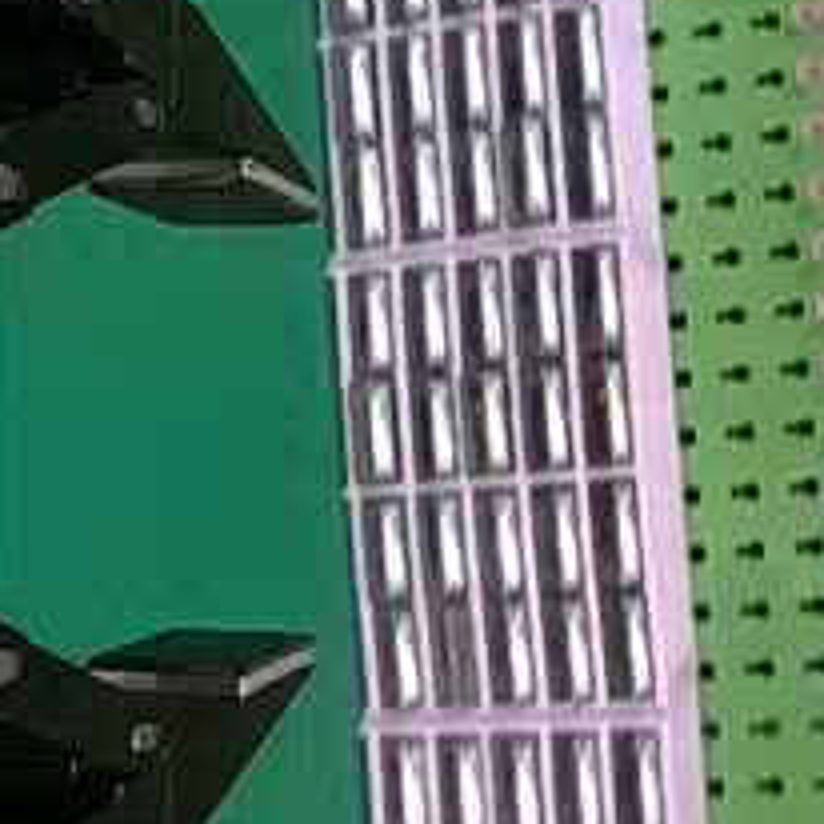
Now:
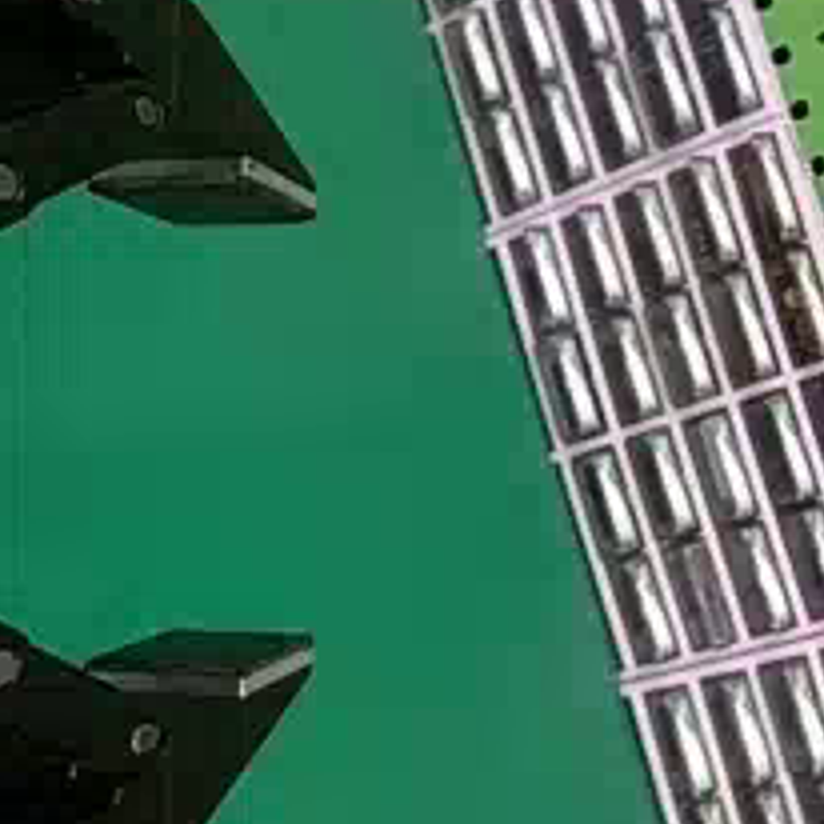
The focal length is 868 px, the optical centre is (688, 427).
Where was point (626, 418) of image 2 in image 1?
[421, 474]
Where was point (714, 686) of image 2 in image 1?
[447, 743]
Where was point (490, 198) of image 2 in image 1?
[340, 229]
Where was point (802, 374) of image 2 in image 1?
[592, 474]
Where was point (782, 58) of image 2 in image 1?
[664, 152]
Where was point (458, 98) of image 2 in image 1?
[331, 124]
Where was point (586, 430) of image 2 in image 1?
[381, 475]
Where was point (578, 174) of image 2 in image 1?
[429, 229]
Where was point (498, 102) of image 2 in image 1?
[368, 137]
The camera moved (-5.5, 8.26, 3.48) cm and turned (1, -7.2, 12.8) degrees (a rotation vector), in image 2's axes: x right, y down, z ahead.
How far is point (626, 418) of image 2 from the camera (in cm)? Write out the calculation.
Same point in image 1: (421, 474)
Lens distortion: small
With the camera's turn undone = (421, 474) rotated by (-1, 7.2, -12.8) degrees = (553, 532)
Disparity in y = 532 − 418 = 114 px
Pixels from centre = 532 − 427 = 105 px
Depth = (focal length × move down − pixels from centre × move ahead) / disparity = (868 × 8.26 − 105 × 3.48) / 114 = (7169.68 − 365.4) / 114 = 6804.28 / 114 = 59.7 cm
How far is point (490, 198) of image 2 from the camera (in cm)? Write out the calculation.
Same point in image 1: (340, 229)
Lens distortion: small
With the camera's turn undone = (340, 229) rotated by (-1, 7.2, -12.8) degrees = (430, 319)
Disparity in y = 319 − 198 = 121 px
Pixels from centre = 319 − 427 = -108 px
Depth = (focal length × move down − pixels from centre × move ahead) / disparity = (868 × 8.26 − (-108) × 3.48) / 121 = (7169.68 − (-375.84)) / 121 = 7545.52 / 121 = 62.4 cm
